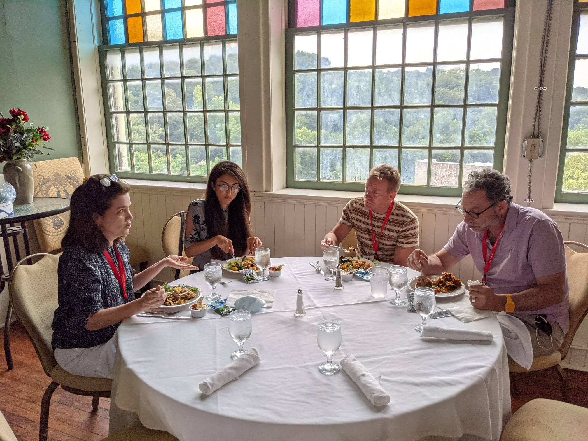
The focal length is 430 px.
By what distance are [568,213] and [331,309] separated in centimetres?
178

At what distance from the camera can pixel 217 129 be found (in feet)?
12.0

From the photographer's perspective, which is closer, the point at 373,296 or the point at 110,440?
the point at 110,440

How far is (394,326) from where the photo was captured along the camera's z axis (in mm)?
1574

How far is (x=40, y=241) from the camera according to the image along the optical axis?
3.33 meters

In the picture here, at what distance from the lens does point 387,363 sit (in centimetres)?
133

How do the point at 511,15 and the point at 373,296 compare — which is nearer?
the point at 373,296

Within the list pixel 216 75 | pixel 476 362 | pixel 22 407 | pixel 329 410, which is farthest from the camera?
pixel 216 75

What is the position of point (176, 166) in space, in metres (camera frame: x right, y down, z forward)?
(-1.06, -0.48, 3.92)

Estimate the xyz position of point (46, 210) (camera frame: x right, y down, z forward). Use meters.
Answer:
(-1.55, -0.06, 2.72)

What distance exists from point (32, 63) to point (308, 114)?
2272 millimetres

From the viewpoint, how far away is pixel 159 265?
2.01 metres

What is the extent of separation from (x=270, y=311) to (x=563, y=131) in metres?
2.30

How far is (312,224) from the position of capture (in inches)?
128

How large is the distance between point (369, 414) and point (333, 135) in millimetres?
2542

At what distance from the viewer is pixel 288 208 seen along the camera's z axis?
3.29 metres

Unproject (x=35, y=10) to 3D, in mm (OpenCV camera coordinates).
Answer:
(-2089, -1695, 3508)

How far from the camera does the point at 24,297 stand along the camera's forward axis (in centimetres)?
177

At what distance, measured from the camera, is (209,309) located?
173cm

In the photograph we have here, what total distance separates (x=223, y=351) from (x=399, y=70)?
2.46m

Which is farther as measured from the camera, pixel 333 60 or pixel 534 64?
pixel 333 60

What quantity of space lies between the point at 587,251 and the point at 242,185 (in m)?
2.07

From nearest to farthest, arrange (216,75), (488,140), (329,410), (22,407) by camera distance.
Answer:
(329,410) → (22,407) → (488,140) → (216,75)
